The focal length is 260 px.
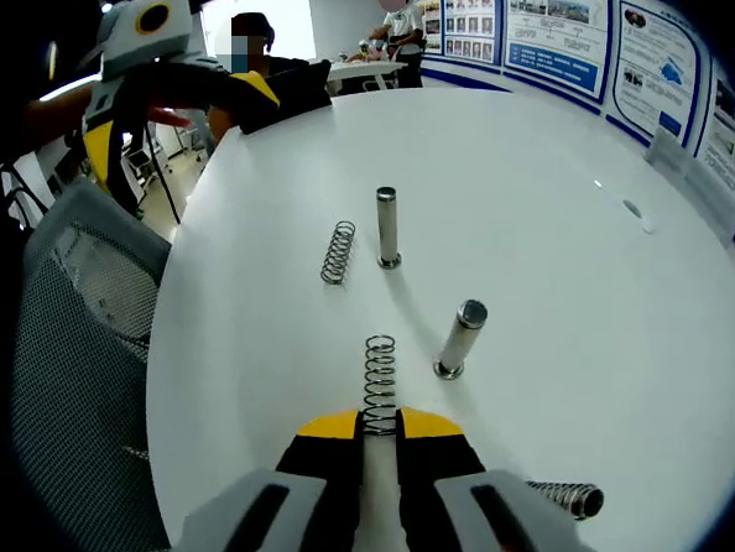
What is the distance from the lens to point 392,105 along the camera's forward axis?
48.8 cm

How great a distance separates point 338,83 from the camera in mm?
2175

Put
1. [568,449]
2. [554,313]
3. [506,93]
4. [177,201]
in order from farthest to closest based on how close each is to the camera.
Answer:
[177,201] → [506,93] → [554,313] → [568,449]

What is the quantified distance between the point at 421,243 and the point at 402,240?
0.048 feet

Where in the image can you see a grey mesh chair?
(87, 339)

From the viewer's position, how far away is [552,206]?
0.22 metres

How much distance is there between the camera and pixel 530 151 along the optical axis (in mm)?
315

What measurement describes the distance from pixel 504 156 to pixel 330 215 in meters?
0.25

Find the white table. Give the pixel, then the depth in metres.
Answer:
[575,203], 0.225 metres

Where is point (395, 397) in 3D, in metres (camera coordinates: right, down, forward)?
(0.014, 0.064, 0.126)

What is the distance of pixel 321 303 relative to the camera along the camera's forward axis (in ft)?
0.56

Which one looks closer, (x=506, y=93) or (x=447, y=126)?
(x=447, y=126)

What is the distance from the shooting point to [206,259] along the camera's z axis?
21.6 cm

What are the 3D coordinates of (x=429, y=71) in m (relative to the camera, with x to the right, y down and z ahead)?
(0.900, -3.166, 3.015)

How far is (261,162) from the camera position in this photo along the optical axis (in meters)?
0.34

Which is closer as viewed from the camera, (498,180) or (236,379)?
(236,379)

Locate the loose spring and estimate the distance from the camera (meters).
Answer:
(338, 253), 0.193 meters

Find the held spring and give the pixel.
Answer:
(380, 381)

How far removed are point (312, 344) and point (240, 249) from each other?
124 mm

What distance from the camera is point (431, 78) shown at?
307.1 centimetres

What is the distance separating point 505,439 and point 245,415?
145 millimetres
